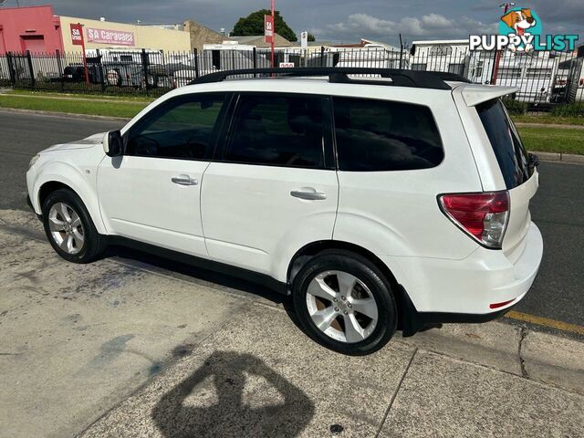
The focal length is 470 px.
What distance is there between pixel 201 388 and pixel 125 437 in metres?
0.50

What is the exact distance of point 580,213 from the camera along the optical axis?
6184 mm

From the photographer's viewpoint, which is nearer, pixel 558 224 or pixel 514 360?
pixel 514 360

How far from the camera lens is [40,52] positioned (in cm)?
3900

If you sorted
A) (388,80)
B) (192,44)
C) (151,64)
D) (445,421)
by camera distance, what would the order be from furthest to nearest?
(192,44) → (151,64) → (388,80) → (445,421)

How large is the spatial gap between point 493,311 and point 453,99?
4.08 feet

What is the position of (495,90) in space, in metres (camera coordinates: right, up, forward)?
(1.26, 0.79, 2.90)

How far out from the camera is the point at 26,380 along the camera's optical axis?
2.85 m

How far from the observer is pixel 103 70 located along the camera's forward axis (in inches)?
1129

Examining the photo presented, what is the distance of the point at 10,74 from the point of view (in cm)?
2973

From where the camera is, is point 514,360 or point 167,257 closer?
point 514,360

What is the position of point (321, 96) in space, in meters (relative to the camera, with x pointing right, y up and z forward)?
(0.19, 0.80, 3.05)

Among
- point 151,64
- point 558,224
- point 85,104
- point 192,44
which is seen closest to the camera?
point 558,224

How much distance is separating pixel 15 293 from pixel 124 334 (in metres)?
1.28

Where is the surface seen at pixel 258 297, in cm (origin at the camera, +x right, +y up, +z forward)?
(-28, -66, 395)

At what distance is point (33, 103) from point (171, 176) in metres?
19.3

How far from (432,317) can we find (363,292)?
0.45 m

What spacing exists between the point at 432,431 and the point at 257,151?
2038 mm

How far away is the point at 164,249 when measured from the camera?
3.91m

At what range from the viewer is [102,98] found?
23.0 m

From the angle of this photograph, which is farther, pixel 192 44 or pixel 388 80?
pixel 192 44

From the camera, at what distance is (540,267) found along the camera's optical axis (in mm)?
4559

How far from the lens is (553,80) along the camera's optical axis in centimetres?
1800
